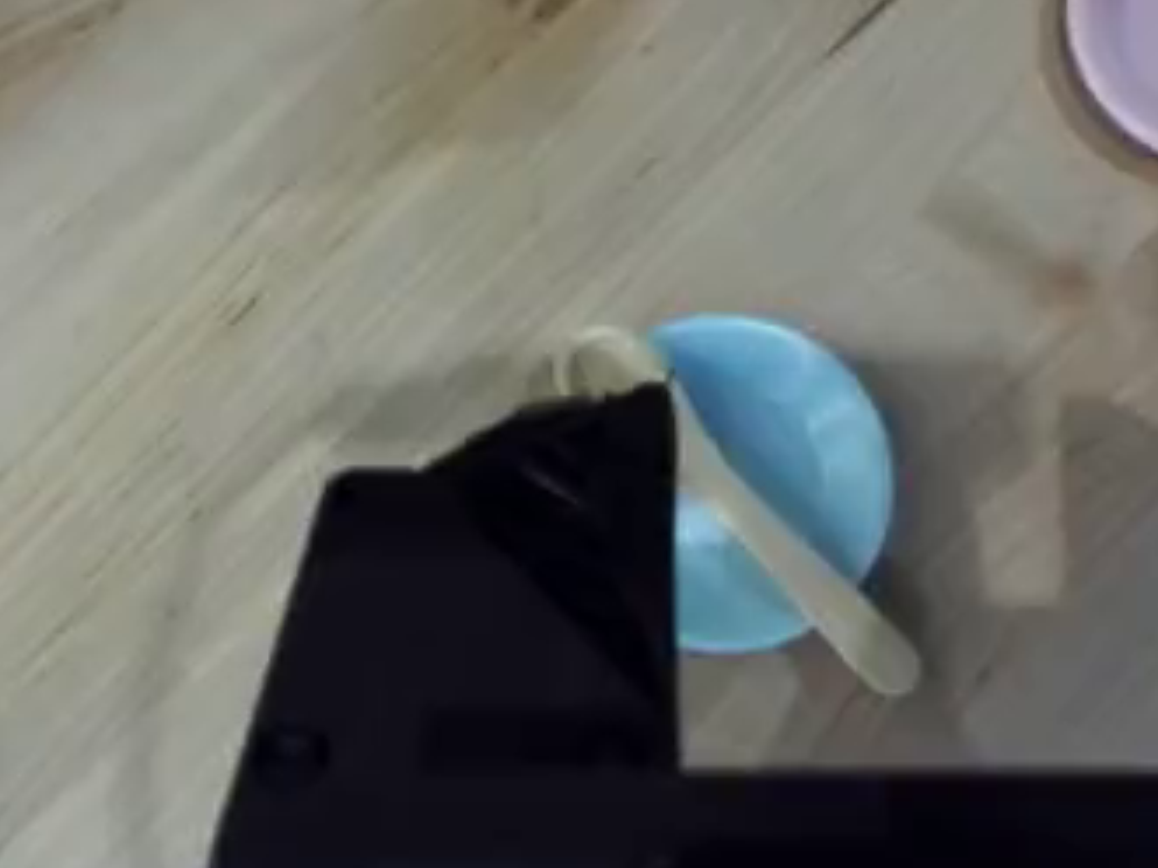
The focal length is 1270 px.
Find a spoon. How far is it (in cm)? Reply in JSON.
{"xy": [606, 362], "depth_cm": 29.7}
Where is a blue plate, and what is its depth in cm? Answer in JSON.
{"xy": [778, 397], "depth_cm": 30.6}
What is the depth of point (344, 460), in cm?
30.9
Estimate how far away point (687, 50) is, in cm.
32.9
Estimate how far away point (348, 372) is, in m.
0.313
